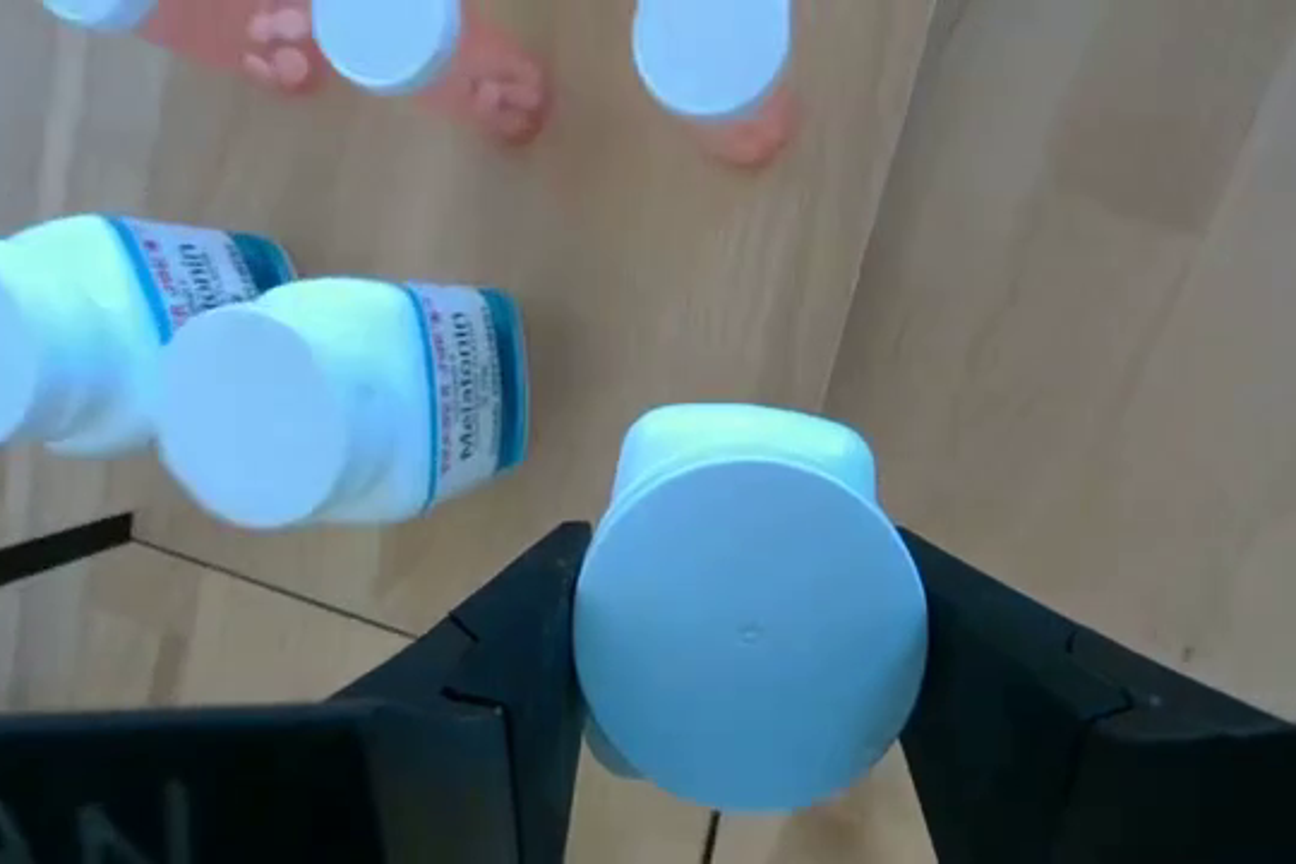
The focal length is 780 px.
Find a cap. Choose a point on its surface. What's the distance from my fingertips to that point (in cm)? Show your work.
Where the fingertips would meet: at (736, 574), depth ≈ 11.0 cm
Cap: at (709, 46), depth ≈ 13.0 cm
Forward = object depth - fingertip depth = 13.0 - 11.0 = 2.0 cm
Right of the fingertips ≈ -0.3 cm
Down from the fingertips ≈ -8.5 cm
Total distance = √(forward² + right² + down²) = √(2.0² + (-0.3)² + (-8.5)²) = 8.7 cm
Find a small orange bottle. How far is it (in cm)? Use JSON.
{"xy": [421, 49], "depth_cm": 14.0}
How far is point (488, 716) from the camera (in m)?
0.062
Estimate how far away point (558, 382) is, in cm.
20.9
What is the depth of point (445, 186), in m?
0.207
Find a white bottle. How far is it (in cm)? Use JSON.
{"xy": [37, 315], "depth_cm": 14.5}
